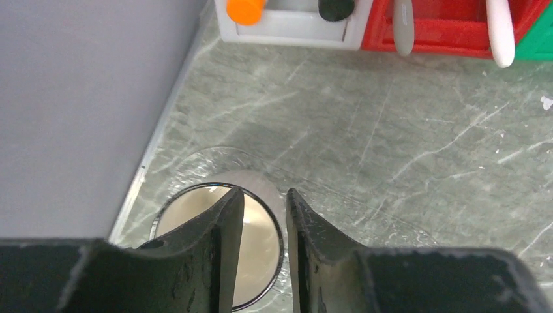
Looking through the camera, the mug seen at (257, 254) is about 0.191 meters away.
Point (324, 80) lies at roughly 0.270 meters from the camera.
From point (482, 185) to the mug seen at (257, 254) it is 0.228 meters.
